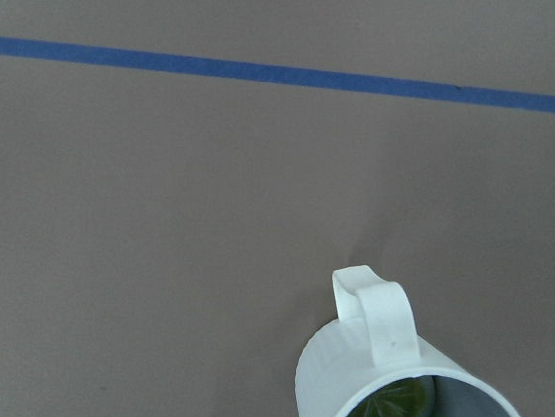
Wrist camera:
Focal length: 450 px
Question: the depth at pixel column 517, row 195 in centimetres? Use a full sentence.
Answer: Pixel column 517, row 195 lies at roughly 26.0 centimetres from the camera.

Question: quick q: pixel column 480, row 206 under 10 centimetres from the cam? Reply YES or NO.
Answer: NO

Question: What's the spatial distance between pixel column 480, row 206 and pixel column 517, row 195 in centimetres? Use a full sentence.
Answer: In the real scene, pixel column 480, row 206 and pixel column 517, row 195 are separated by 2.3 centimetres, point to point.

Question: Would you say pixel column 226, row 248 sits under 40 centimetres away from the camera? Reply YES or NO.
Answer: YES

